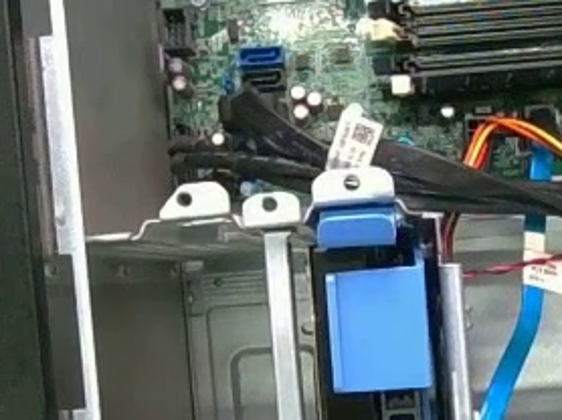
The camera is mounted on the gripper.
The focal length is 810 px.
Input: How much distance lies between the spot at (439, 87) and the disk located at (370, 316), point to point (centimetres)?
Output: 15.0 centimetres
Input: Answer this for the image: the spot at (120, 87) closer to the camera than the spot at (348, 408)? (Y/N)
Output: N
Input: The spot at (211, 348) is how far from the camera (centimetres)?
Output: 33.1 centimetres
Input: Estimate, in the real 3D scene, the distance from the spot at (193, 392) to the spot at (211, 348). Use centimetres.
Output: 2.0 centimetres
